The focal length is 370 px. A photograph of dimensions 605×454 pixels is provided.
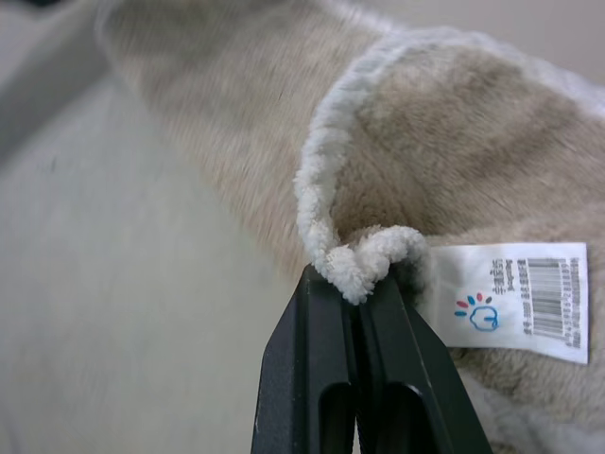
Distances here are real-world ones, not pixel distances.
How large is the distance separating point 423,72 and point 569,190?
0.050 m

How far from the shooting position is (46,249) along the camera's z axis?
18.4 centimetres

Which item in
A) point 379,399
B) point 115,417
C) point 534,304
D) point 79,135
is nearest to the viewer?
point 379,399

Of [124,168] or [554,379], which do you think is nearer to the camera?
[554,379]

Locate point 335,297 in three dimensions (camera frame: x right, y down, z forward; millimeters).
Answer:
(7, 13, 70)

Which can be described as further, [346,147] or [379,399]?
[346,147]

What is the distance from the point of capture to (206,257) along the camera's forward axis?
0.159 meters

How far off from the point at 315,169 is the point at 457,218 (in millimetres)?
42

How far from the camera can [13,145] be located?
0.725ft

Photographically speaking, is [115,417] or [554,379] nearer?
[554,379]

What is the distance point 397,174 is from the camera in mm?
101

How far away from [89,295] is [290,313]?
0.446 ft

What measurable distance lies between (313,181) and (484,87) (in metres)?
0.059

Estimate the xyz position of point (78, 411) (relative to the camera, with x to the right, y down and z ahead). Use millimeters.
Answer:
(-88, 74, 149)

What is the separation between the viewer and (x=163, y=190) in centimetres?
17.8

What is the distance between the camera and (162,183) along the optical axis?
179 mm

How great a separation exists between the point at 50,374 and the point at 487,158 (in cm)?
18.5

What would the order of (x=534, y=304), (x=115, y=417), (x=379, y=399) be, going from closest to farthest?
1. (x=379, y=399)
2. (x=534, y=304)
3. (x=115, y=417)

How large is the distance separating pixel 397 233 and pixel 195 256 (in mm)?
105

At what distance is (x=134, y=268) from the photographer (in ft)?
0.550

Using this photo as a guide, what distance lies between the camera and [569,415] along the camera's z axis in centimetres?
8.0

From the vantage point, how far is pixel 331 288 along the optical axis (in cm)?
7.2

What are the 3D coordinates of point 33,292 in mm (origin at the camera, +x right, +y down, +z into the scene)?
(-126, 31, 176)
